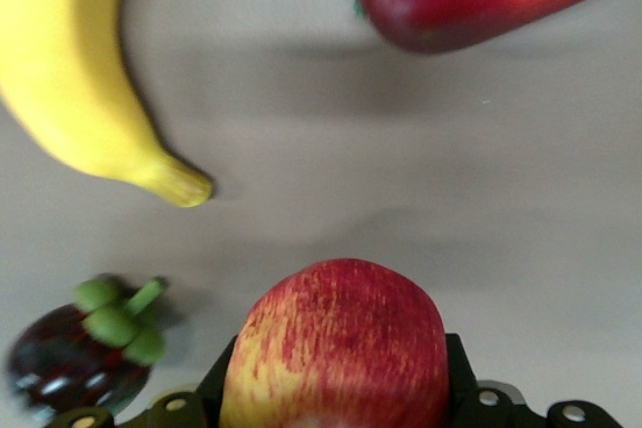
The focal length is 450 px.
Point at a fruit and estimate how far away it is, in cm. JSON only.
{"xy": [337, 376], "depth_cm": 11.0}
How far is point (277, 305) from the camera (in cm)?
12.8
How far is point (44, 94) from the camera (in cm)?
16.0
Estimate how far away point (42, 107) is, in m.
0.162
